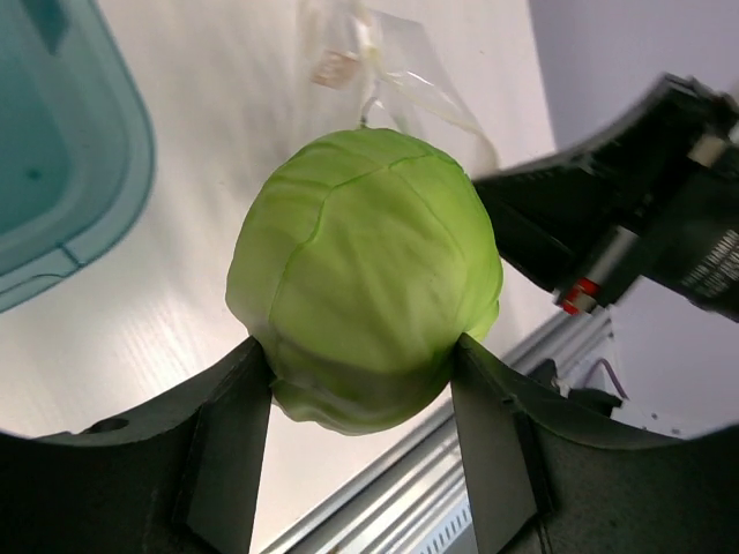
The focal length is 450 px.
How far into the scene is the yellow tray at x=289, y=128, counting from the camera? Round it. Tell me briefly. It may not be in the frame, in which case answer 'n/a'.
n/a
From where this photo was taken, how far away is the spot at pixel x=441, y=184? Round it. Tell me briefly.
14 cm.
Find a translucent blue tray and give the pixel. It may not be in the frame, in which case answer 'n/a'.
x=110, y=208
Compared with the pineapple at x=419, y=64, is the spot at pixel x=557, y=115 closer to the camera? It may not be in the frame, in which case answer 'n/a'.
n/a
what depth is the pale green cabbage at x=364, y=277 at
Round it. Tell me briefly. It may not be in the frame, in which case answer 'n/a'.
12 cm or so.
